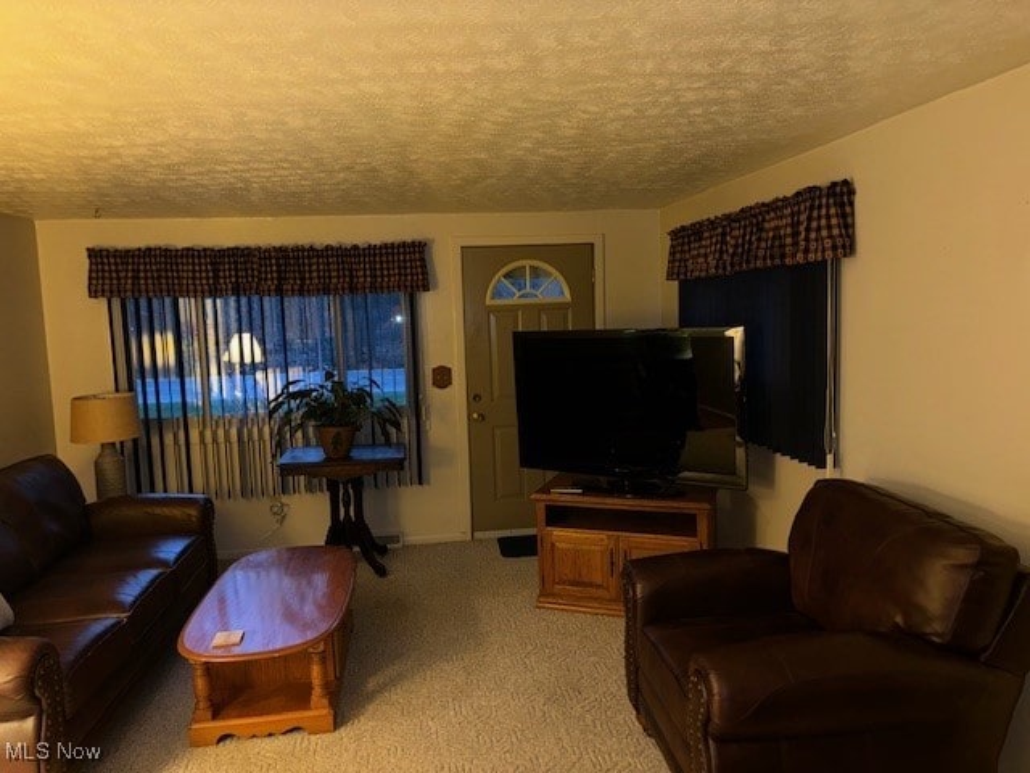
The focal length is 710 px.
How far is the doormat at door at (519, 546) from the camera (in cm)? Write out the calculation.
Edges: (497, 548), (537, 545)
True size ≈ 25.8 cm
Size in the image = √((537 - 497)² + (548 - 545)²) = 40 px
Depth = focal length × true size / size in the image = 710 × 25.8 / 40 = 457.9 cm
